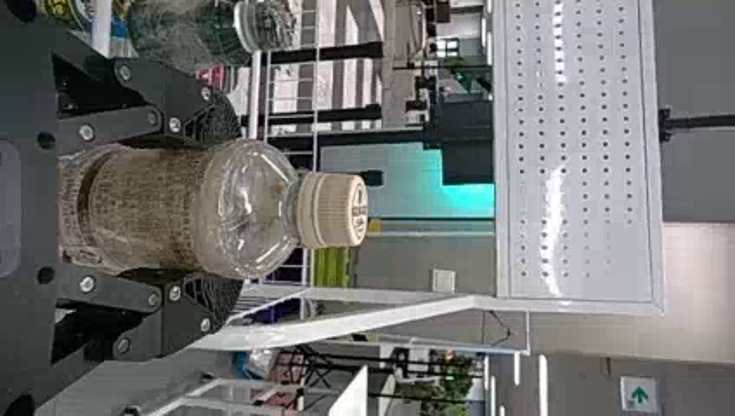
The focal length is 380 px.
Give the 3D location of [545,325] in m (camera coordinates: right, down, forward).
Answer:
(0.881, 0.608, 1.918)

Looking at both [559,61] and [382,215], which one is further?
[382,215]

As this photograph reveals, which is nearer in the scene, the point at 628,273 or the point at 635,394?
the point at 628,273

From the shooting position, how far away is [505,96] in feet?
1.585

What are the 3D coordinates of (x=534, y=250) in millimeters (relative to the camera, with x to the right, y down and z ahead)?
(199, 54, 462)

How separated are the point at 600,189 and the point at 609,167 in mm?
30

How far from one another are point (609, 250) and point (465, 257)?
162.6 cm

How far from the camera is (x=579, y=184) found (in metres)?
0.461

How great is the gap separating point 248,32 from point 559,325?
2.047 m

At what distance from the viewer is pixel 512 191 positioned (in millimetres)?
472

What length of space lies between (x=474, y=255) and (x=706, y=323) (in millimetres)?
1114

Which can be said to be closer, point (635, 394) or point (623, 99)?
point (623, 99)

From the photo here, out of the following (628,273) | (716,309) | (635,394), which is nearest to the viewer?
(628,273)

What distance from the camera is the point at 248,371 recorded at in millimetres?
2076

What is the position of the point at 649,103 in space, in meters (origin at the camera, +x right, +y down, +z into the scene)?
(0.336, -0.126, 0.453)

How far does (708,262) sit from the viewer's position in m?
1.816

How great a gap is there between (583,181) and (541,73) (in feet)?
0.480

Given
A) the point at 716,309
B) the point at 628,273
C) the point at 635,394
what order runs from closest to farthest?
the point at 628,273 → the point at 716,309 → the point at 635,394

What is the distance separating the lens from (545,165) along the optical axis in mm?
469

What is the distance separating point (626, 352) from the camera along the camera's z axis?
6.019 feet

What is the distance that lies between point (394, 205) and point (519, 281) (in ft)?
5.641

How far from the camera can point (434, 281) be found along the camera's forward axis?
2.068m

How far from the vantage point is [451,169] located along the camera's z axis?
148.6 cm
